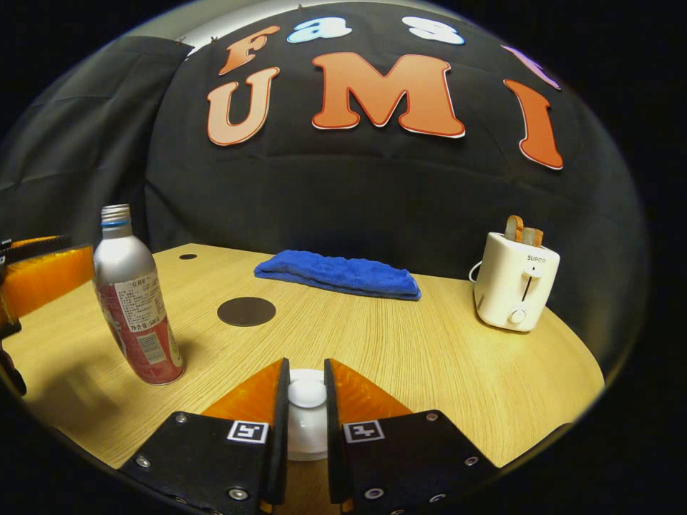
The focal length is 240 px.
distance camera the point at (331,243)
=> 23.8 inches, roughly.
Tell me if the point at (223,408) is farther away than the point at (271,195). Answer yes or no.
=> no
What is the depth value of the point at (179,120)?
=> Depth: 21.9 inches.
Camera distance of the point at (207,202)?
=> The point at (207,202) sits about 26.0 inches away.
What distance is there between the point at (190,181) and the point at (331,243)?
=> Close to 22.8 inches.
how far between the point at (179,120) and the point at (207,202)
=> Close to 17.3 inches.
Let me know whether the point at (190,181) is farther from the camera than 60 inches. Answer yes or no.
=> no
